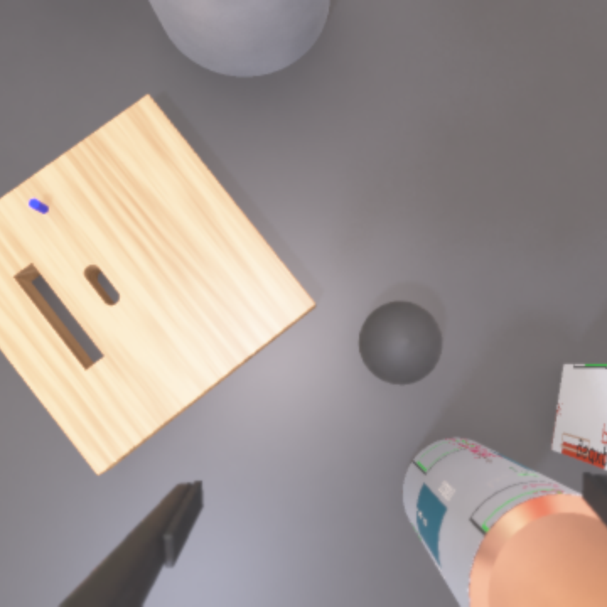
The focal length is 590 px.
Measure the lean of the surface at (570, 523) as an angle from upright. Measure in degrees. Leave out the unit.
90

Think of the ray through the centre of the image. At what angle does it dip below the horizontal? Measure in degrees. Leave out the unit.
84

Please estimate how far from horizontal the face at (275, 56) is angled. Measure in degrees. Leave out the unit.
87

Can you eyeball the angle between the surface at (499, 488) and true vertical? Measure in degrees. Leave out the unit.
0

